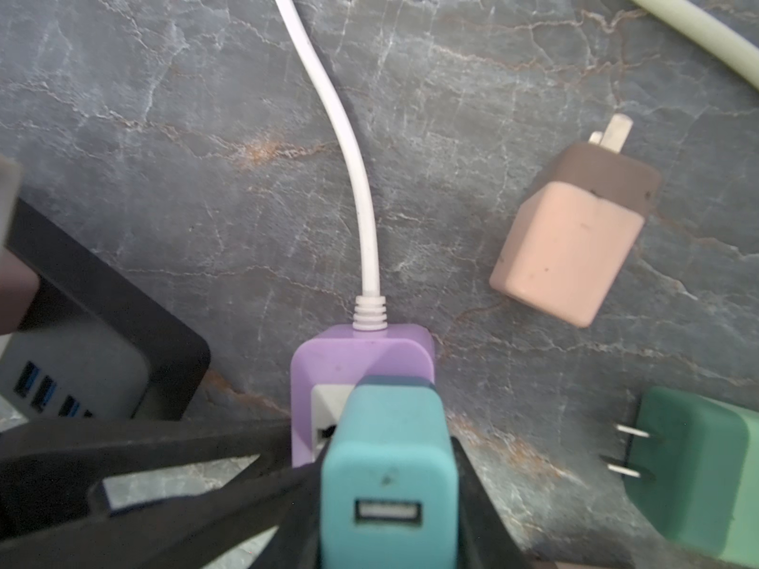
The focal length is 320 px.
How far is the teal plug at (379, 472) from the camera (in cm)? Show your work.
True size: about 2.6 cm
Edges: (321, 472), (457, 472)
Size in pixels = 457 - 321 = 136 px
Depth = focal length * true size / size in pixels = 320 * 2.6 / 136 = 6.1 cm
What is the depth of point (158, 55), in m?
0.154
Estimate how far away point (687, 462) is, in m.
0.098
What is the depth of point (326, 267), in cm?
14.0
